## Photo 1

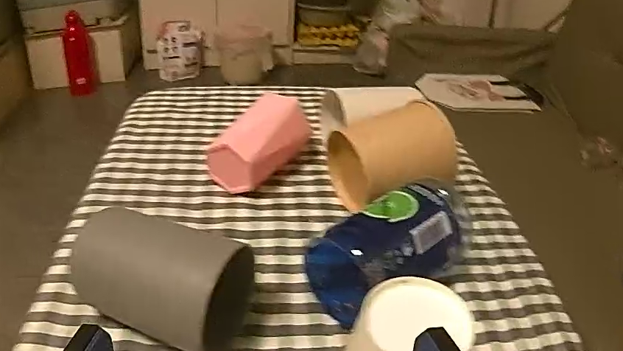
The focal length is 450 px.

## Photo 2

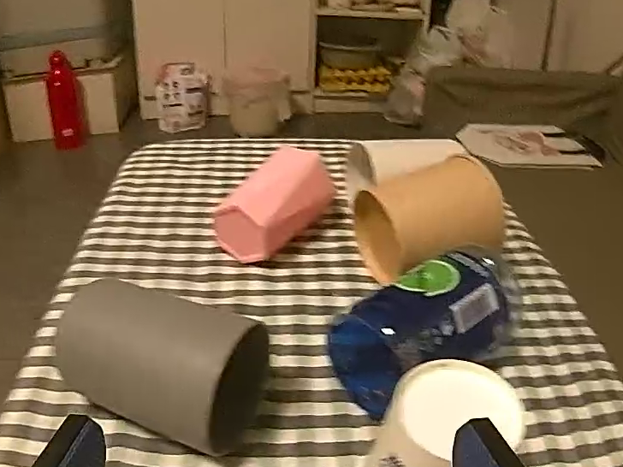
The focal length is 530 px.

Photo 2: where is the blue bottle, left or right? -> Right
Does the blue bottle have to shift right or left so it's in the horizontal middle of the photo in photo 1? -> Left
